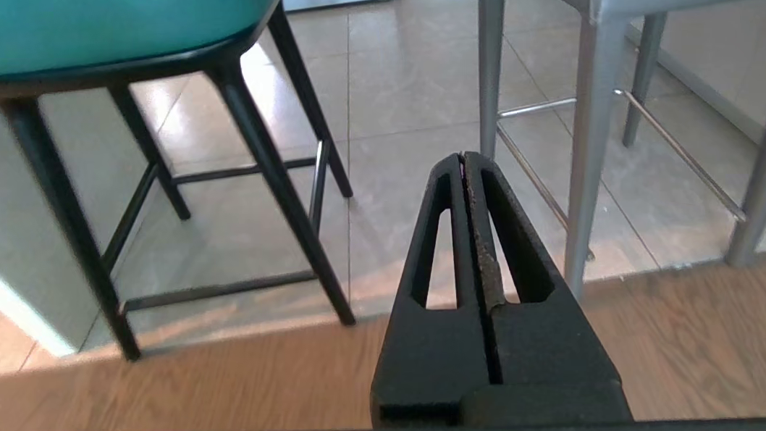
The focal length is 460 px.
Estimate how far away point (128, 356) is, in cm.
82.7
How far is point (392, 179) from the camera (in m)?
1.187
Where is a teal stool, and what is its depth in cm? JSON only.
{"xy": [116, 3], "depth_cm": 45.3}
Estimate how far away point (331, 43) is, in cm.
188.7
